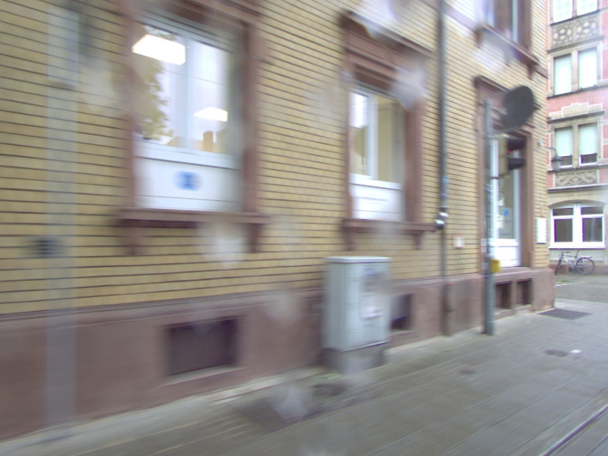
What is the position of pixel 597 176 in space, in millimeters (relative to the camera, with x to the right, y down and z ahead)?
(12968, -2167, 21440)

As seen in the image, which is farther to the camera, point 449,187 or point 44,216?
point 449,187

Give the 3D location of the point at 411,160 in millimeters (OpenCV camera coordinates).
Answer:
(1544, -935, 6809)

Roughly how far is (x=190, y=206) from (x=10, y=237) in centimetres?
160

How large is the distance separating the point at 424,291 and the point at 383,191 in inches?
58.2

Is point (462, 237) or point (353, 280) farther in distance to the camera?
point (462, 237)

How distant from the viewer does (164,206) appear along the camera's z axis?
3.88m

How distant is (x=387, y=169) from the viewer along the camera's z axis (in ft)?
23.8

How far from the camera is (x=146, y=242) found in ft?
12.8

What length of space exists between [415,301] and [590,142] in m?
19.6

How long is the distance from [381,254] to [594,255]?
18790 millimetres

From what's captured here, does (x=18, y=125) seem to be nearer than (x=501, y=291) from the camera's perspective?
Yes

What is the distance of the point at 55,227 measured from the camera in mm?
3397

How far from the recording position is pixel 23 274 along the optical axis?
325 cm

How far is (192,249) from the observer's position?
4205mm

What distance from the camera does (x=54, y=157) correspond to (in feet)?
10.6

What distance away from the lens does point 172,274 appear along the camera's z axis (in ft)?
13.3

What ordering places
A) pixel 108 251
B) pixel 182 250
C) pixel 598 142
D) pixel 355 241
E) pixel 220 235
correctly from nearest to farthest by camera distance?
pixel 108 251 → pixel 182 250 → pixel 220 235 → pixel 355 241 → pixel 598 142

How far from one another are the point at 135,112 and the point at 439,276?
195 inches

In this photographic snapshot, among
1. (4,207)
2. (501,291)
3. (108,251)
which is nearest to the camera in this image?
(4,207)

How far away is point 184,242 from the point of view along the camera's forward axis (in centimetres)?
415

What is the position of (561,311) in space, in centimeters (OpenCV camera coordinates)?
(493, 155, 918)

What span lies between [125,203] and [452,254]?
5196mm
